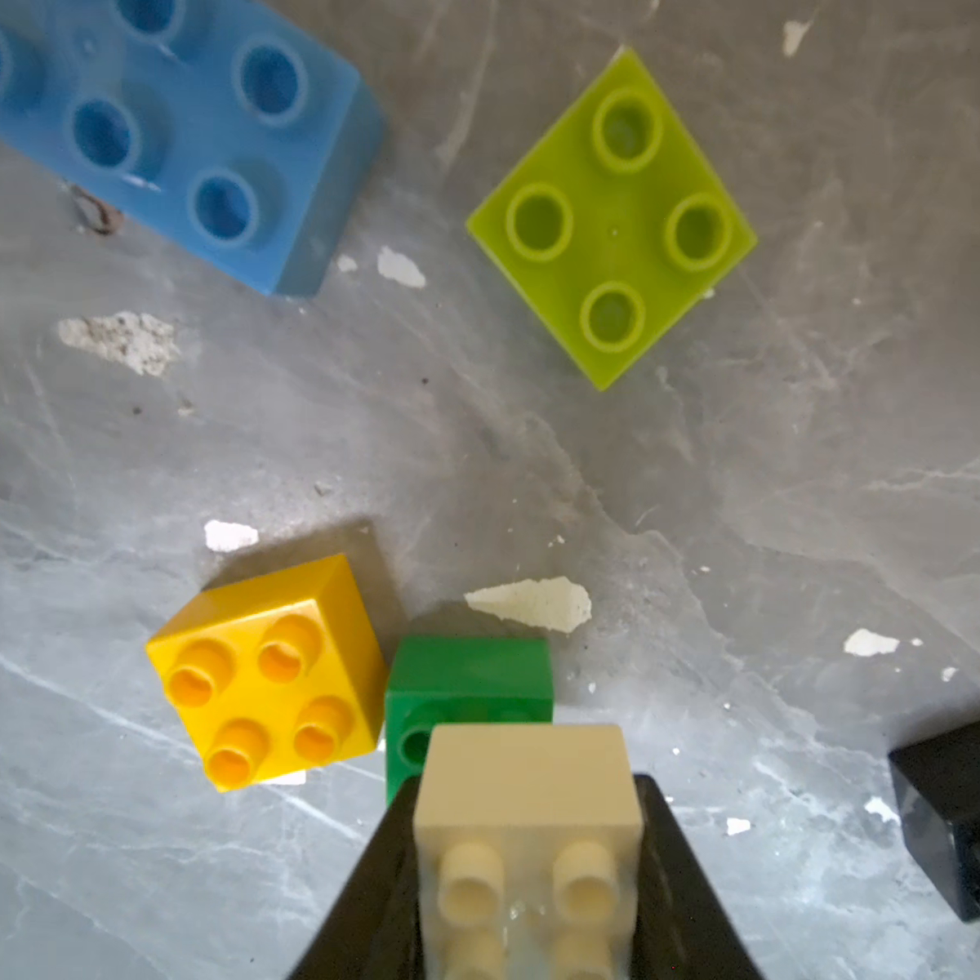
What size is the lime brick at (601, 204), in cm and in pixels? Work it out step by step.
Actual size ≈ 3.2 cm
Opposite edges: (540, 139), (695, 304)
Size in pixels = √((695 - 540)² + (304 - 139)²) = 226 px
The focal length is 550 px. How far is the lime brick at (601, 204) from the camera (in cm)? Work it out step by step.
Distance from the camera = focal length · actual size / size in pixels = 550 · 3.2 / 226 = 7.8 cm
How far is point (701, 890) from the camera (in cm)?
6.8
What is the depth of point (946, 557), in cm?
12.4
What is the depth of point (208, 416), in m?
0.106
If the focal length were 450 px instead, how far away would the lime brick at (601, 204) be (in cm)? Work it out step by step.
Distance from the camera = focal length · actual size / size in pixels = 450 · 3.2 / 226 = 6.4 cm
